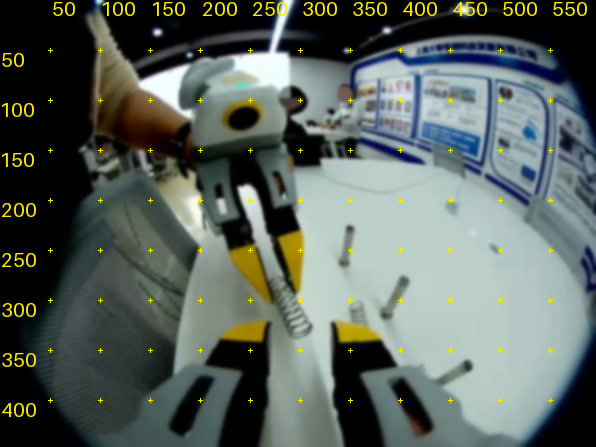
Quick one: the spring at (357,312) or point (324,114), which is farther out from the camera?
point (324,114)

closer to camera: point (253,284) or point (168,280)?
point (253,284)

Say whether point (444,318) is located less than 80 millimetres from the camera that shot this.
nope

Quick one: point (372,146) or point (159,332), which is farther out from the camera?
point (372,146)

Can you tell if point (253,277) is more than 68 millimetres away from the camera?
yep

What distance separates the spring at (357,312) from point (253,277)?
approx. 129 millimetres

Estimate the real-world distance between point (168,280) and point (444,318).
approx. 372 millimetres

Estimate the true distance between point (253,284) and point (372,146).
approx. 4059 millimetres

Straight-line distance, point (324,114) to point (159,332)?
approx. 4803 millimetres

